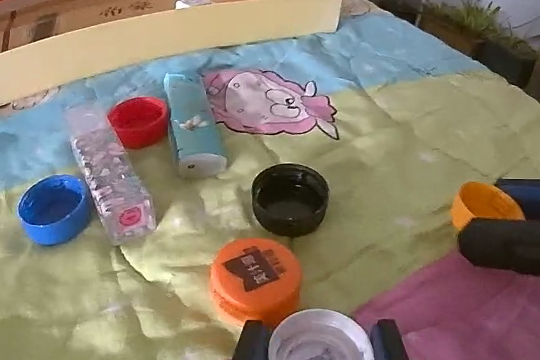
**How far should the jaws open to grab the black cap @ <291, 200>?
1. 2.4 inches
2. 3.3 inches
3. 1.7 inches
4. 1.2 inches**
4.

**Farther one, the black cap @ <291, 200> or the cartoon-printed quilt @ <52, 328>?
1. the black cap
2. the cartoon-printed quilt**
1.

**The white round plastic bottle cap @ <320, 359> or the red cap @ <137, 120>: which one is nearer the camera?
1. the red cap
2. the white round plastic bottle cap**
2.

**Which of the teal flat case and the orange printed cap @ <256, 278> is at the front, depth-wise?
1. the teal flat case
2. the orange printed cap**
2.

